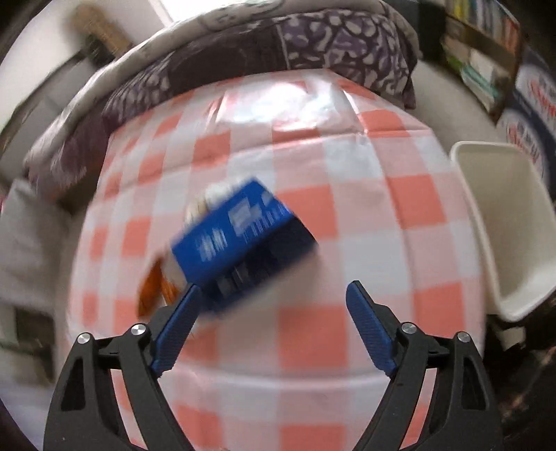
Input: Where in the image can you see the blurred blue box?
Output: (x=239, y=240)
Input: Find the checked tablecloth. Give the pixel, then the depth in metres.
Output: (x=348, y=222), 0.184 m
